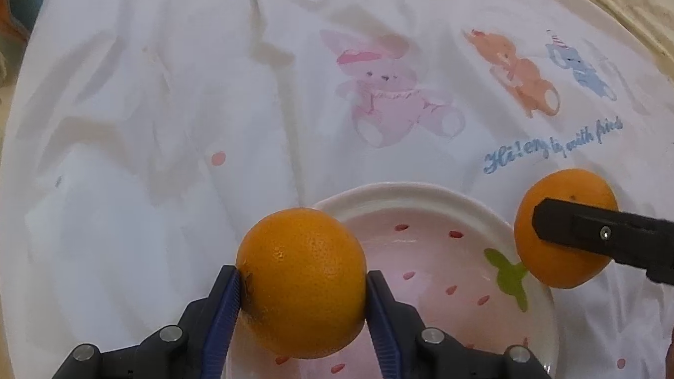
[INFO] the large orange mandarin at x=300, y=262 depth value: 10 centimetres
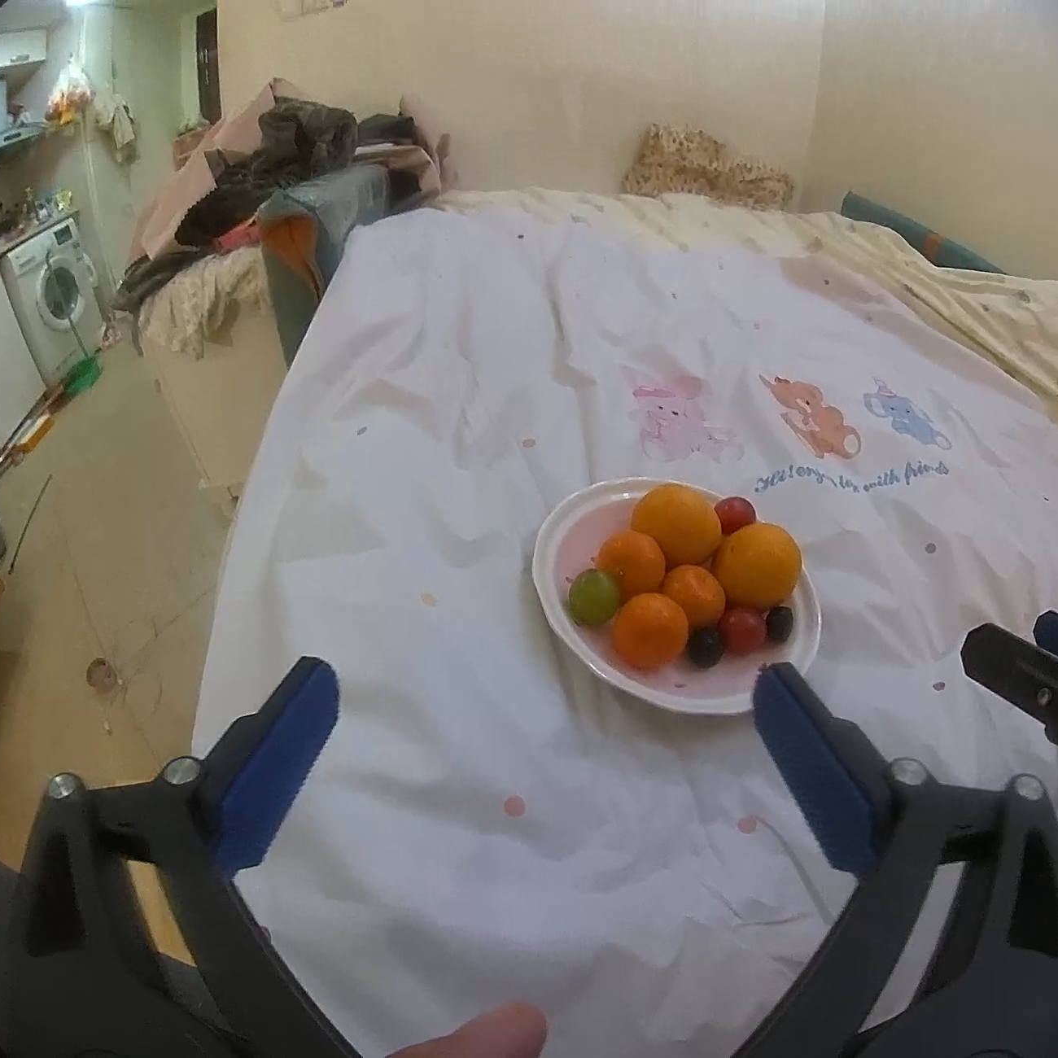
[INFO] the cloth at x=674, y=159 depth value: 129 centimetres
